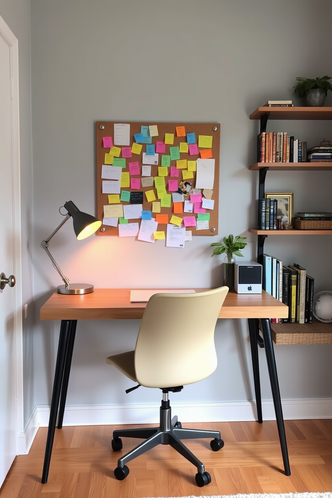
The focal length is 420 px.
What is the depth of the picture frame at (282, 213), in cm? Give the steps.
Opposite edges: (282, 192), (282, 229)
Physical size: about 23.0 cm
Apparent size = 229 - 192 = 37 px
Depth = focal length * physical size / apparent size = 420 * 23.0 / 37 = 261.1 cm
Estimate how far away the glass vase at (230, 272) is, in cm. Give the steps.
Opposite edges: (231, 254), (229, 290)
Physical size: about 22.0 cm
Apparent size = sqrt((231 - 229)^2 + (290 - 254)^2) = 36 px
Depth = focal length * physical size / apparent size = 420 * 22.0 / 36 = 256.7 cm
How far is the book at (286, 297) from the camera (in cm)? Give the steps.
Opposite edges: (286, 267), (285, 322)
Physical size: about 33.8 cm
Apparent size = sqrt((286 - 285)^2 + (322 - 267)^2) = 55 px
Depth = focal length * physical size / apparent size = 420 * 33.8 / 55 = 258.1 cm
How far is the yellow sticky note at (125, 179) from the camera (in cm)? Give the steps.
Opposite edges: (125, 171), (125, 187)
Physical size: about 9.8 cm
Apparent size = 187 - 171 = 16 px
Depth = focal length * physical size / apparent size = 420 * 9.8 / 16 = 257.2 cm
